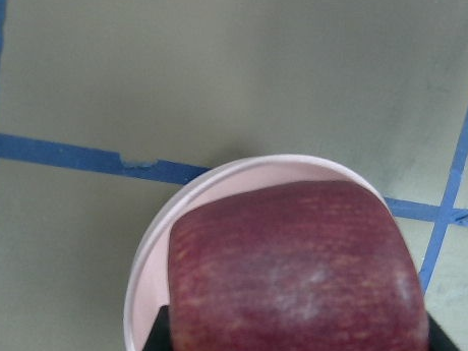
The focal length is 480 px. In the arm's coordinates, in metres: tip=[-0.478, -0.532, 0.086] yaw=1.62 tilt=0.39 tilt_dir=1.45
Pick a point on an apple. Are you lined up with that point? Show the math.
Apple: at (299, 311)
Spot straight below the gripper: (290, 328)
Error right in the image ≈ -0.013 m
Error up in the image ≈ 0.024 m
Image right, in the arm's axes = (cos(yaw), sin(yaw)) = (cos(1.62), sin(1.62)) = (-0.049, 0.999)
Image up, in the arm's axes = (-sin(yaw), cos(yaw)) = (-0.999, -0.049)
Move = error right × image right + error up × image up = -0.013 × (-0.049, 0.999) + 0.024 × (-0.999, -0.049) = (-0.023, -0.014) m
New position = tip + move = (-0.478, -0.532) + (-0.023, -0.014) = (-0.501, -0.546) m
Length of the move = √((-0.023)² + (-0.014)²) = 0.027 m
Lined up (within 0.02 m)? 0.027 ≥ 0.02, so no
